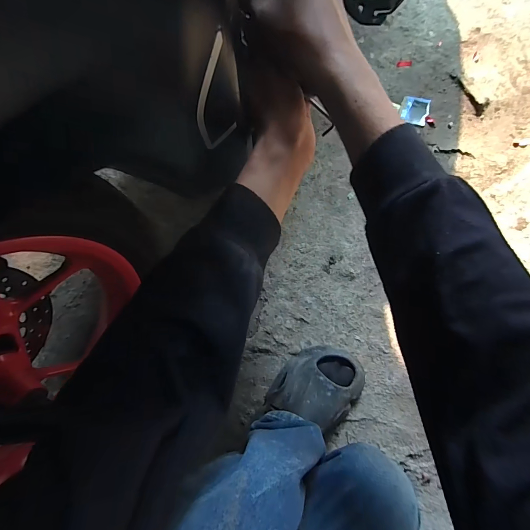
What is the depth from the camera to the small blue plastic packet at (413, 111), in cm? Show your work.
Edge pixels: (399, 108), (429, 114)
Actual size across the view ≈ 5.3 cm
Size in the image = √((429 − 399)² + (114 − 108)²) = 31 px
Focal length ≈ 310 px
Depth = focal length × actual size ÷ size in the image = 310 × 5.3 ÷ 31 = 53.0 cm
